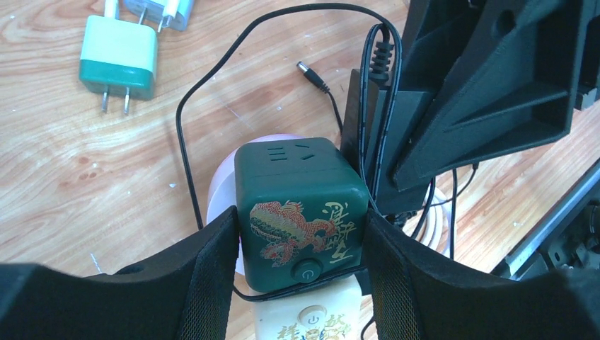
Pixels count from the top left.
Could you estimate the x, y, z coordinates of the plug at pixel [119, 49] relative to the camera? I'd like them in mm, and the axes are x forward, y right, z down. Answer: (195, -120, -80)
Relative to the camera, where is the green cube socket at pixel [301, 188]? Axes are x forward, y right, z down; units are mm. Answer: (125, -2, 6)
